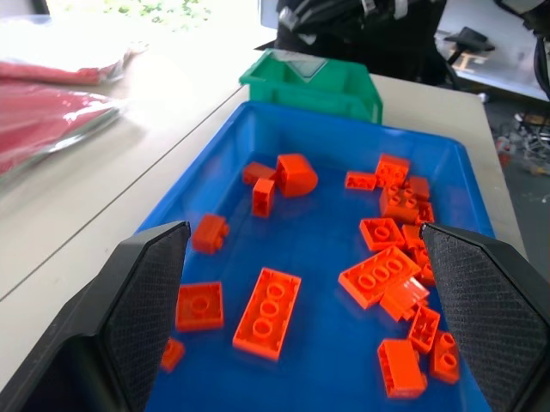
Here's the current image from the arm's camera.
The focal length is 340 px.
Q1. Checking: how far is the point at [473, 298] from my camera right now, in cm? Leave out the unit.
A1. 7.5

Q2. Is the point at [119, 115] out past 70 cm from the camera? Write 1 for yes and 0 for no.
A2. 0

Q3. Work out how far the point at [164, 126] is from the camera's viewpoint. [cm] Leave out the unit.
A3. 43.4

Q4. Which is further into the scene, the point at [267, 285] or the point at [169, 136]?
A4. point at [169, 136]

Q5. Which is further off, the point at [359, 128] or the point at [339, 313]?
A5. point at [359, 128]

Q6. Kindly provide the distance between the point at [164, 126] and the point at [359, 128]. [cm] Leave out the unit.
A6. 24.6

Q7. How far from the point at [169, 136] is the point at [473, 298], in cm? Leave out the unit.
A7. 40.0

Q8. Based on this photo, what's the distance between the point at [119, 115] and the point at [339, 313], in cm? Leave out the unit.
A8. 37.7

